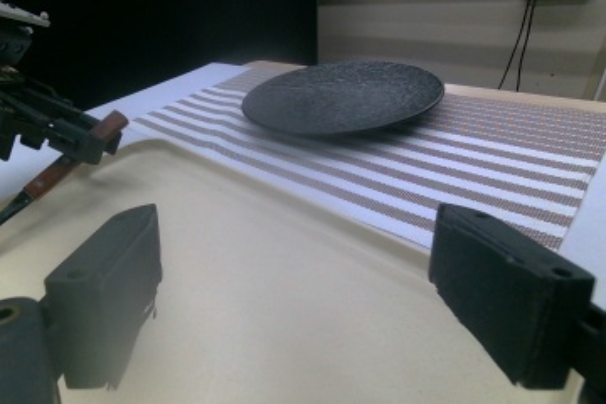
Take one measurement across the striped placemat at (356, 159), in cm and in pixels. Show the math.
Actual span ≈ 41.1 cm
Edges: (142, 131), (584, 189)
Span in pixels = √((584 − 142)² + (189 − 131)²) = 446 px
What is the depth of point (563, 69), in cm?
117.8
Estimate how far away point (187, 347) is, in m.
0.182
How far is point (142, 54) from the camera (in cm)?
83.6
